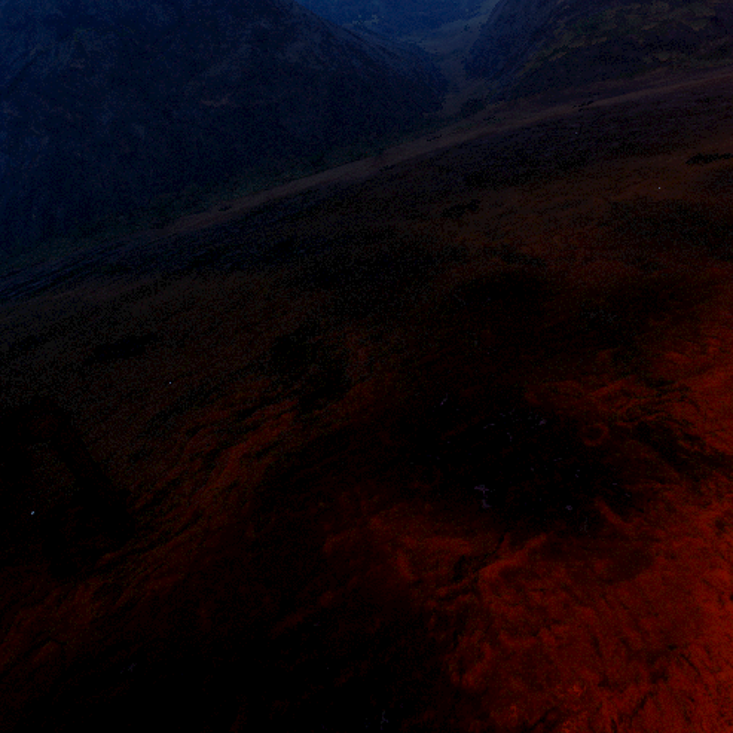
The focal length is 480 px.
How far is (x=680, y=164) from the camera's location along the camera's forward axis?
645cm

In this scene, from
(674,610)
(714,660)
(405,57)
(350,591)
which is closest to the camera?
(714,660)

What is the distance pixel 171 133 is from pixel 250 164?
407 centimetres

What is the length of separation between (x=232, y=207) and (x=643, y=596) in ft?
54.8

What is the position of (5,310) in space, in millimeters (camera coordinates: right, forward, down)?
(-7947, 10895, -1305)

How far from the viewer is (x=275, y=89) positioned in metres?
24.0

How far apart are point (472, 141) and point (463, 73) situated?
22.1 meters

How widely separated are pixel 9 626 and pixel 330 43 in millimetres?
30679

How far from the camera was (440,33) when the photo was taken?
43.8 m

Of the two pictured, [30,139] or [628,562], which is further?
[30,139]

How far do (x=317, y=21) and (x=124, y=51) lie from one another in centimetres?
1089

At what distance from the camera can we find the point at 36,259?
1771 centimetres

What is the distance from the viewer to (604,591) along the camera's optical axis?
195 cm

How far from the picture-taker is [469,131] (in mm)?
17482

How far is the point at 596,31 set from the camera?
19.1m

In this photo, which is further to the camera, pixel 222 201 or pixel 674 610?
pixel 222 201

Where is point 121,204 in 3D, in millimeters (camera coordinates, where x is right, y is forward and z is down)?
(-10841, 21276, -7291)

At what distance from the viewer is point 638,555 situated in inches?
79.7

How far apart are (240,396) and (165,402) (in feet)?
2.74

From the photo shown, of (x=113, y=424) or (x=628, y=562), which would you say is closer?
(x=628, y=562)

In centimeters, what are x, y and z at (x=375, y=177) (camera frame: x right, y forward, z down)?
(29, 1350, -555)

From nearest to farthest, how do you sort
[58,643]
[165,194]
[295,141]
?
[58,643], [165,194], [295,141]

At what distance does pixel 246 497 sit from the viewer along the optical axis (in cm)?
308
